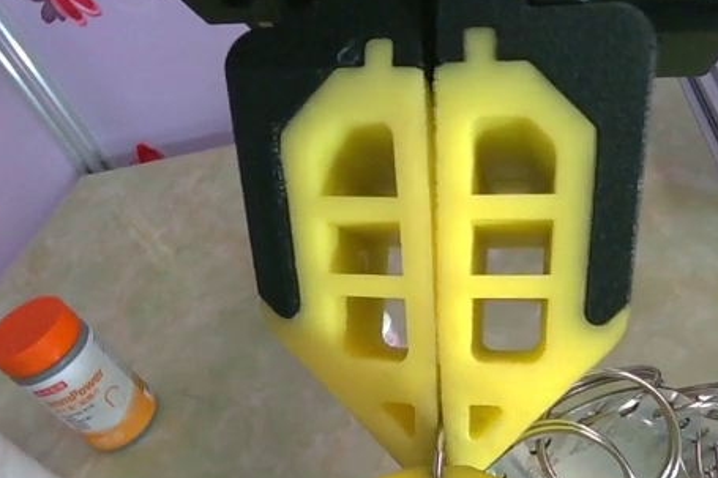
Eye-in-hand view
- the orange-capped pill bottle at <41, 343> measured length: 11.4 cm
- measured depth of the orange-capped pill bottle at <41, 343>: 36.4 cm
